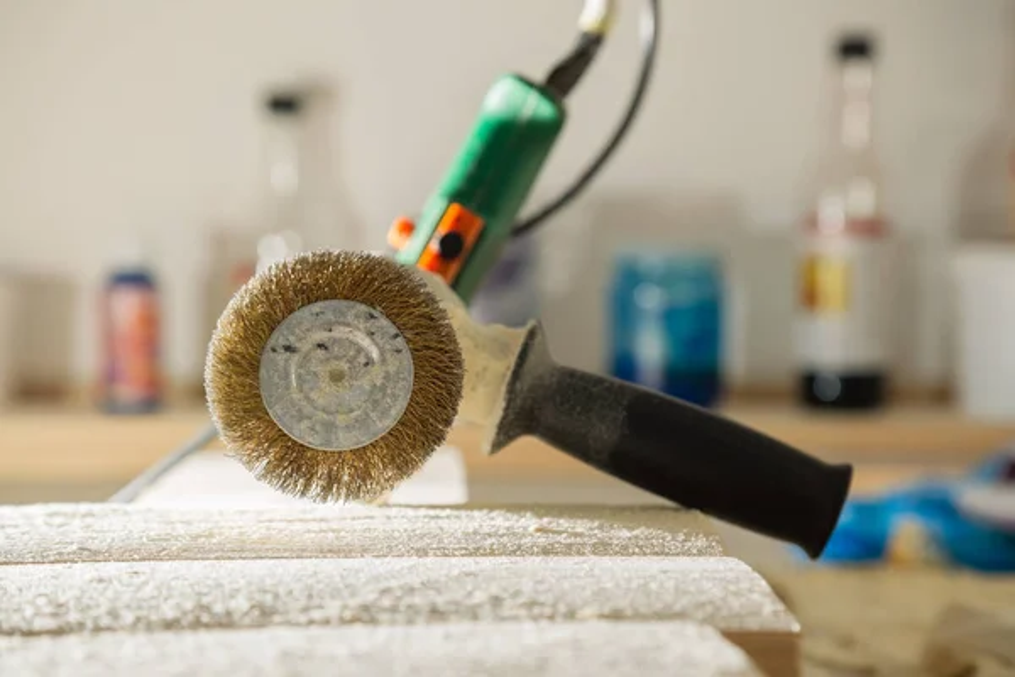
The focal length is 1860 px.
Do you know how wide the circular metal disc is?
Approximately 56 millimetres.
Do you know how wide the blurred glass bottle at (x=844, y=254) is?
Approximately 65 millimetres.
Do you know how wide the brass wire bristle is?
Approximately 93 millimetres.
